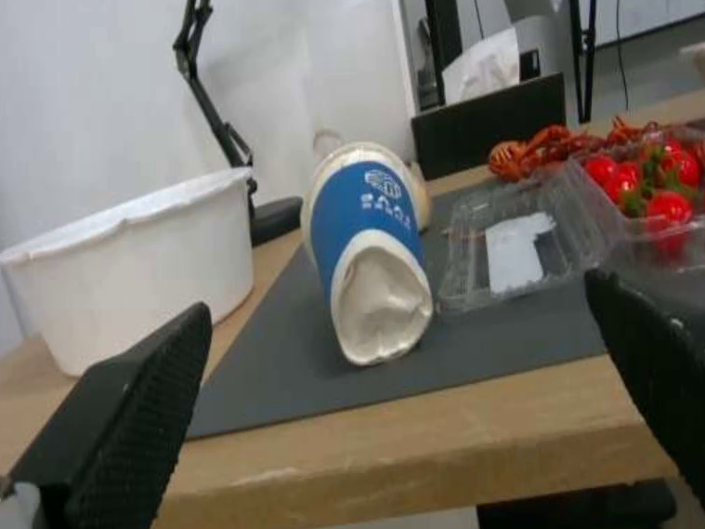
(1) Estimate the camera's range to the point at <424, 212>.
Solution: 18.2 in
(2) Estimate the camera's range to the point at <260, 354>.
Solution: 13.1 in
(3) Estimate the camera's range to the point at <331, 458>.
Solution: 8.3 in
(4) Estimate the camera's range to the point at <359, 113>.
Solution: 31.0 in
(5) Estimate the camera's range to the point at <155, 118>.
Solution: 35.0 in
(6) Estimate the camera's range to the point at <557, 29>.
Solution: 97.5 in
